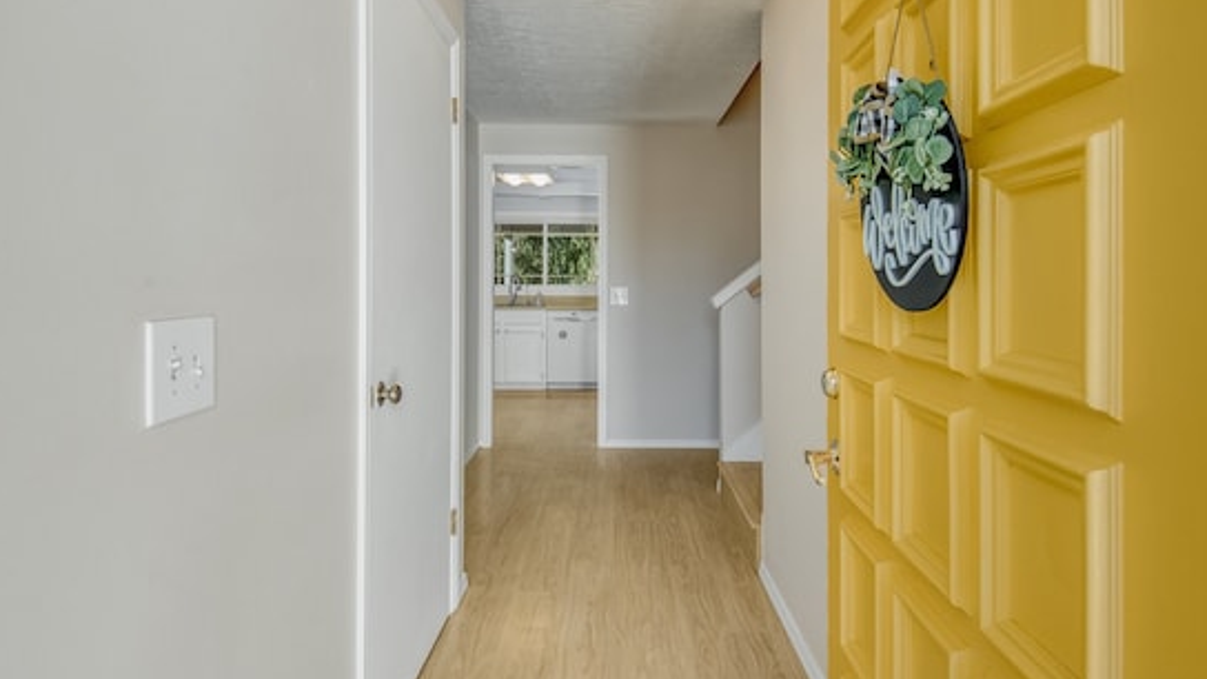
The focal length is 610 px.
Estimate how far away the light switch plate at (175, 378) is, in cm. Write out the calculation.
Edges: (179, 317), (179, 418)
Real size ~ 13.0 cm
Size in pixels = 418 - 317 = 101 px
Depth = focal length * real size / size in pixels = 610 * 13.0 / 101 = 78.5 cm
